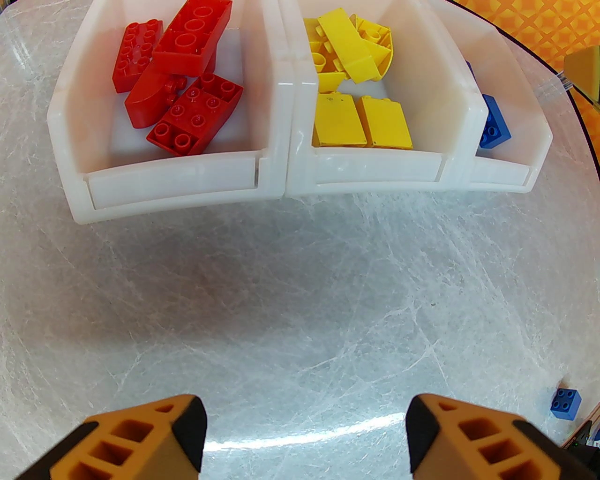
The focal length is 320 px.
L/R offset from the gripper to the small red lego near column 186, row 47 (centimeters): left by 5.4
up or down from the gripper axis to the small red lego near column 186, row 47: up
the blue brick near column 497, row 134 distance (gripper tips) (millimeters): 285
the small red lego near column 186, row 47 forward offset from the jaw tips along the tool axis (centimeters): 12.0
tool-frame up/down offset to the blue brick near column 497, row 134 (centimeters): up by 7.4
